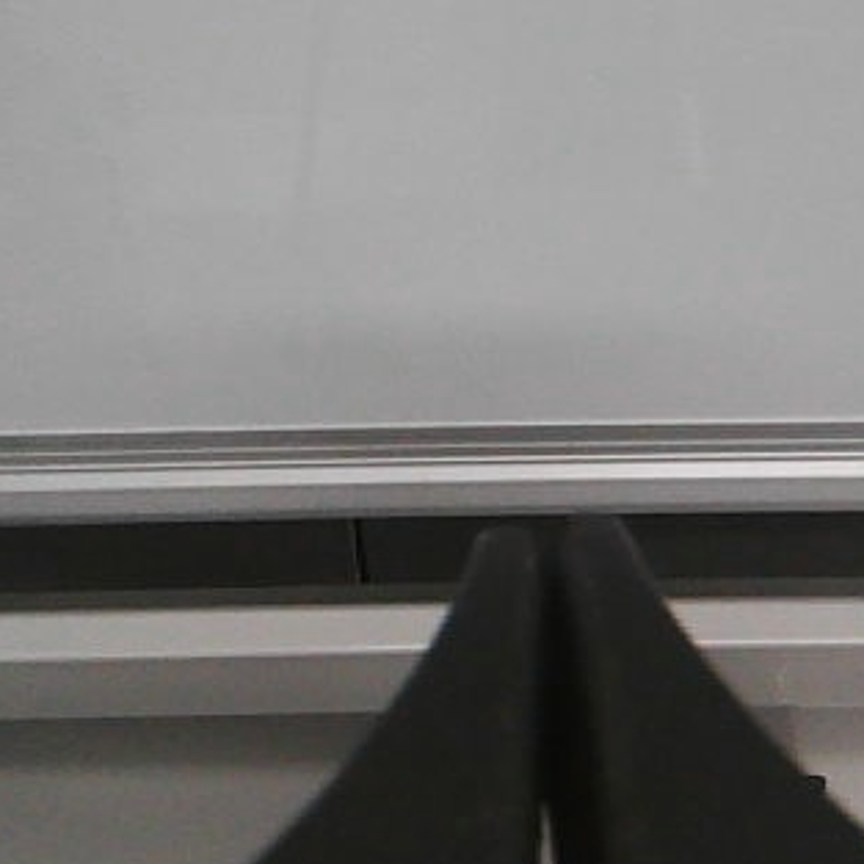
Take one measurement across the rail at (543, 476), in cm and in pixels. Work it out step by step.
Physical size ≈ 1.7 cm
Endpoints: (543, 425), (544, 510)
Size in the image = sqrt((544 - 543)^2 + (510 - 425)^2) = 85 px
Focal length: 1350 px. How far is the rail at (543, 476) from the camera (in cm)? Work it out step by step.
Depth = focal length * physical size / size in the image = 1350 * 1.7 / 85 = 27.0 cm
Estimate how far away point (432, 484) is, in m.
0.261
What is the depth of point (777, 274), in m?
0.244
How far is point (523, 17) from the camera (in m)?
0.221
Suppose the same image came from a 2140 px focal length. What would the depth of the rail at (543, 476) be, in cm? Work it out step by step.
Depth = focal length * physical size / size in the image = 2140 * 1.7 / 85 = 42.8 cm
